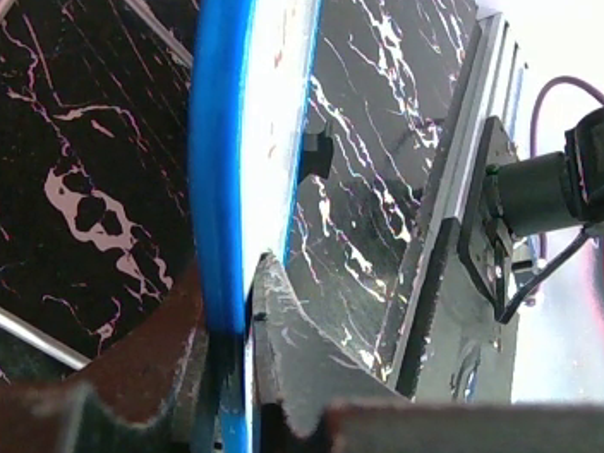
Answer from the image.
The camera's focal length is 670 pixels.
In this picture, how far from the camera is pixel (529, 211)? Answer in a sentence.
From the lens, pixel (529, 211) is about 562 mm away.
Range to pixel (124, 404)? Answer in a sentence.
Pixel (124, 404) is at a depth of 76 mm.
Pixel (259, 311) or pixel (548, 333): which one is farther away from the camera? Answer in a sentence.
Seen from the camera, of pixel (259, 311) and pixel (548, 333) the further one is pixel (548, 333).
